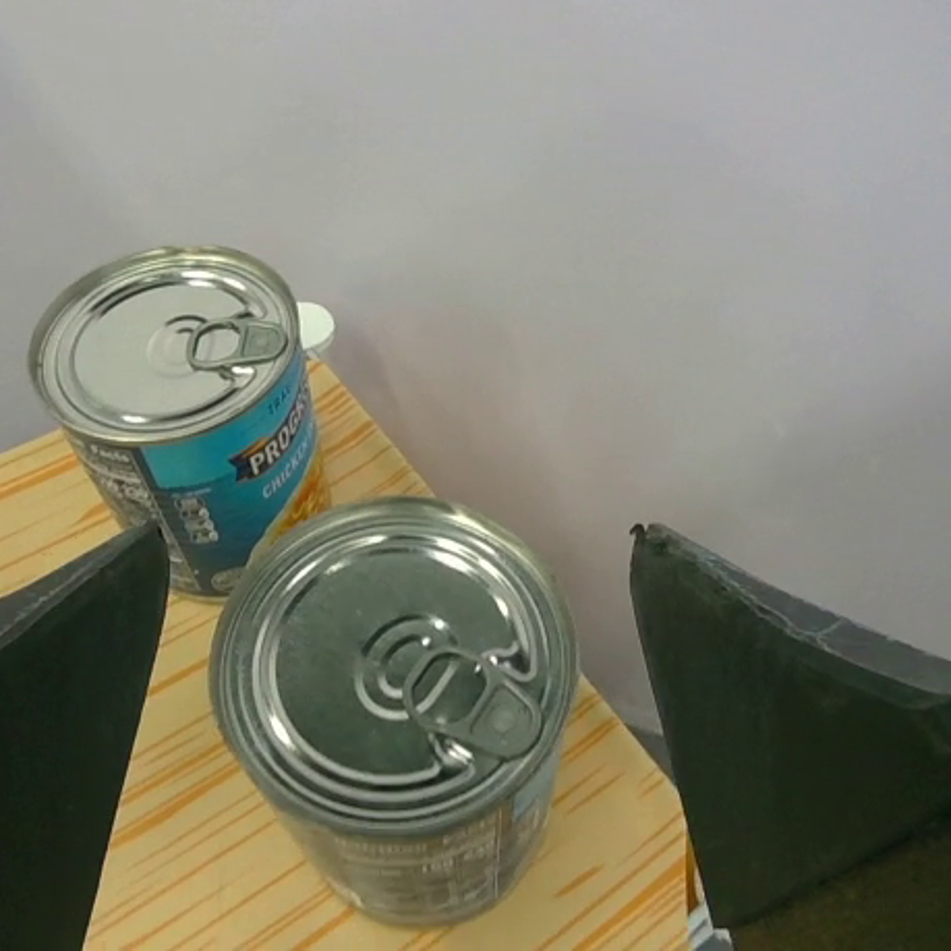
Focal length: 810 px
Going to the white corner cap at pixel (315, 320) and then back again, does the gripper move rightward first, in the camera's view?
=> No.
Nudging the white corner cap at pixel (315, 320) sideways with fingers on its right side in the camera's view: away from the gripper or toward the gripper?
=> Away from the gripper.
